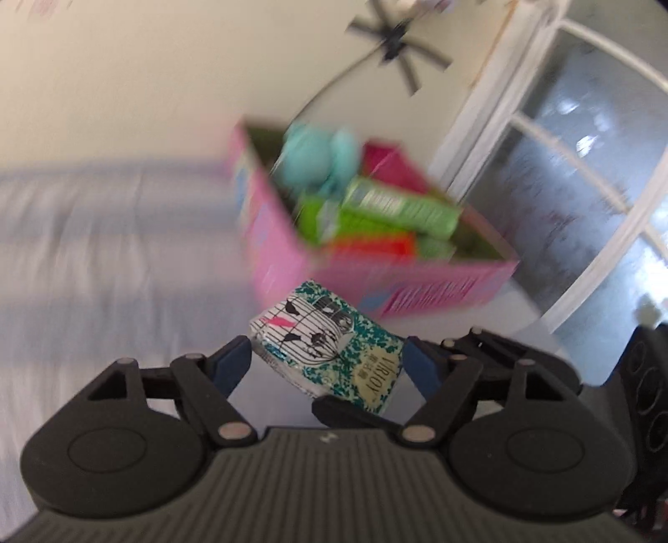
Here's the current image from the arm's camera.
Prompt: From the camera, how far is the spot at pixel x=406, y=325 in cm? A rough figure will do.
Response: 29cm

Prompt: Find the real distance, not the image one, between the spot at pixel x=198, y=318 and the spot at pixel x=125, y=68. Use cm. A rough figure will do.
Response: 31cm

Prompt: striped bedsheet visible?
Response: Yes

